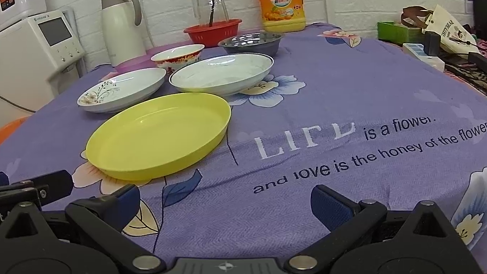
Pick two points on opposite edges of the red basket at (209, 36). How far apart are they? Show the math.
Actual size ≈ 14.4 cm
Opposite edges: (190, 38), (237, 30)
Size in the image = sqrt((237 - 190)^2 + (38 - 30)^2) = 48 px
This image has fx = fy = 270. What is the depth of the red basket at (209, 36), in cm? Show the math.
Depth = focal length * actual size / size in the image = 270 * 14.4 / 48 = 81.0 cm
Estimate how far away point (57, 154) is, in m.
0.323
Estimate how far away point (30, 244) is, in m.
0.051
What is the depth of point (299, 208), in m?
0.179
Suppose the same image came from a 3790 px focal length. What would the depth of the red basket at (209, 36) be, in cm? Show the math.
Depth = focal length * actual size / size in the image = 3790 * 14.4 / 48 = 1137.0 cm
